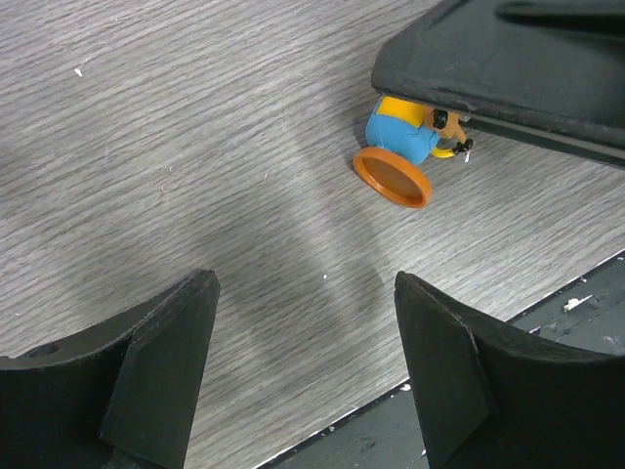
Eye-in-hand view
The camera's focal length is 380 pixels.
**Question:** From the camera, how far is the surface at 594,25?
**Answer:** That's 3.1 in.

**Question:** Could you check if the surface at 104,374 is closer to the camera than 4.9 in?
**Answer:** yes

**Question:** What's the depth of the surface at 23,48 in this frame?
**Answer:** Around 5.5 in.

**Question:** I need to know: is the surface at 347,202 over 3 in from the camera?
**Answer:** yes

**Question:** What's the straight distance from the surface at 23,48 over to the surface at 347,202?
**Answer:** Straight line: 5.3 in.

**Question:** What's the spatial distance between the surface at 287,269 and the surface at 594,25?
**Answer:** That's roughly 4.7 in.

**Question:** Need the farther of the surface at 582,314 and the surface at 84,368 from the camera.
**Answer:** The farther one is the surface at 582,314.

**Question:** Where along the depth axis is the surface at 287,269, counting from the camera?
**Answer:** I'd estimate 6.2 in.

